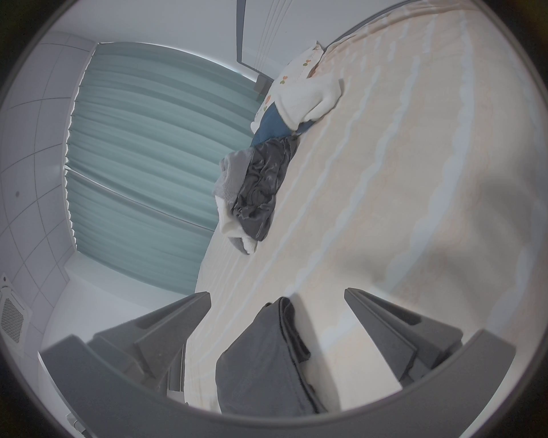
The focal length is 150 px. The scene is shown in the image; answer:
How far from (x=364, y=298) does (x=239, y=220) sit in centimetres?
28.8

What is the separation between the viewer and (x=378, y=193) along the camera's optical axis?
119 mm

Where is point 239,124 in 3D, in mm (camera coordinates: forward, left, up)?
(1291, 343, 937)

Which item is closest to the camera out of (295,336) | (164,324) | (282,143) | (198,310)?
(164,324)

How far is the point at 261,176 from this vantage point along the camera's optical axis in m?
0.341

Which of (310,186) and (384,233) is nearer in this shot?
(384,233)

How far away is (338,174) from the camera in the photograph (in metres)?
0.179

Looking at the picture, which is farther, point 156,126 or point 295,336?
point 156,126

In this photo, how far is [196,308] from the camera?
0.072m

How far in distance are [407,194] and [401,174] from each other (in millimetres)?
21

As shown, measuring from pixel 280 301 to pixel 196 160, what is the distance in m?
1.606

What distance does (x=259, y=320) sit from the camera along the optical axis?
179 mm

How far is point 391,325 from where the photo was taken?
0.044 metres

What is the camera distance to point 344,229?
14.3 cm

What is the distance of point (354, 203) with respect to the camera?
14.2 centimetres

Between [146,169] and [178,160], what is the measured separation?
40.2cm

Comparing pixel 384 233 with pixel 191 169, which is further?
pixel 191 169

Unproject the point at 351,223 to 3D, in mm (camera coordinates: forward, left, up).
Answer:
(138, -78, -4)

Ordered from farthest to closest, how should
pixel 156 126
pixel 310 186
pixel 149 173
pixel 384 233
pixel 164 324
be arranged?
1. pixel 149 173
2. pixel 156 126
3. pixel 310 186
4. pixel 384 233
5. pixel 164 324

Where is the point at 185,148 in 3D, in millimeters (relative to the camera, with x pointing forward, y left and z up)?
(1273, 896, 711)

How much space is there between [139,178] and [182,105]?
36.30 inches

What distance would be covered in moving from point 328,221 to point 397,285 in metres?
0.100

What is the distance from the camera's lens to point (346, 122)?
7.58 inches
